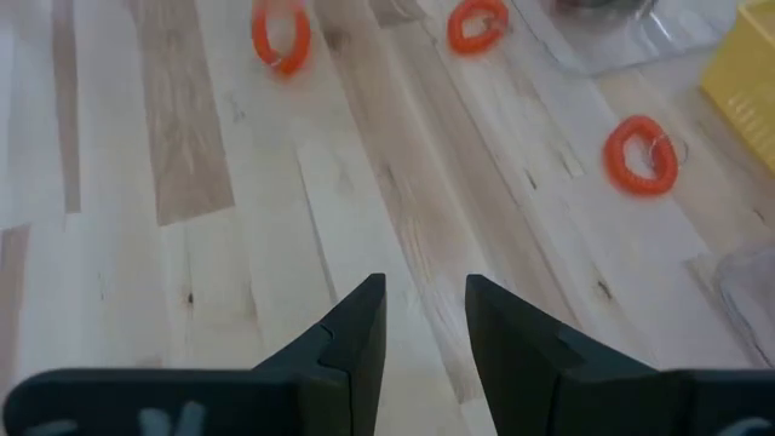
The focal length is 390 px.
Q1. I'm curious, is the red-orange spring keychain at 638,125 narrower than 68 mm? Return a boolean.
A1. true

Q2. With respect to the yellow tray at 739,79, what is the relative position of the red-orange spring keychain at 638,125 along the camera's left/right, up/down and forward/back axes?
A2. 57 mm to the left / 27 mm down / 12 mm forward

